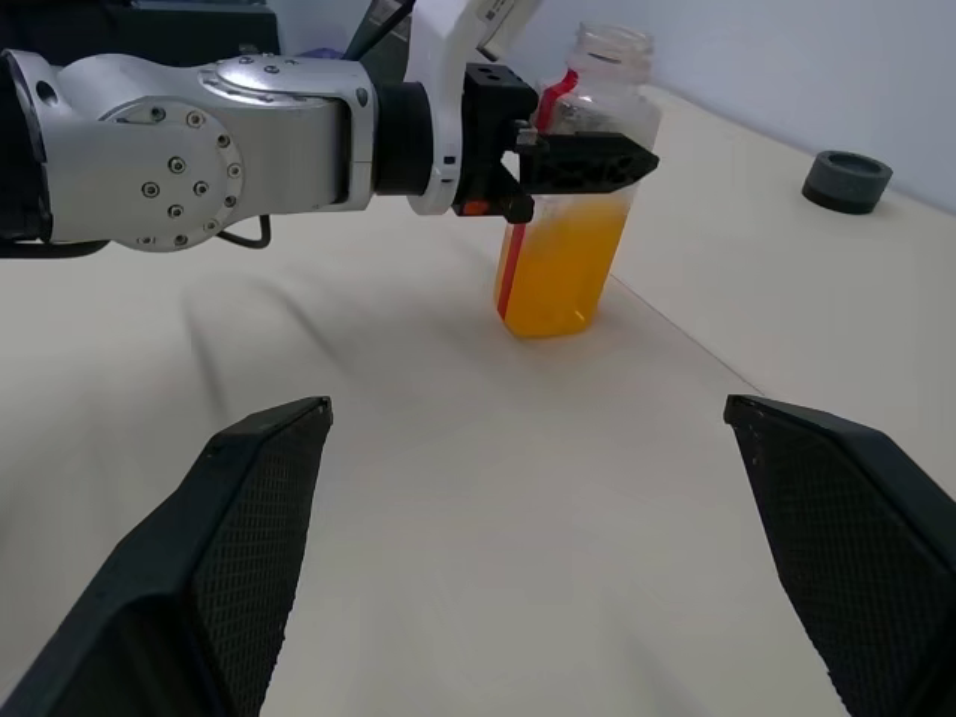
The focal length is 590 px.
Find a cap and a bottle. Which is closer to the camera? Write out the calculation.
Cap: at (847, 182), depth: about 52.2 cm
Bottle: at (556, 257), depth: about 30.5 cm
Compare the depths: 30.5 < 52.2
Answer: bottle
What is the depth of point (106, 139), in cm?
19.1
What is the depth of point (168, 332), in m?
0.314
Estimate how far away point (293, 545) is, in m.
0.084
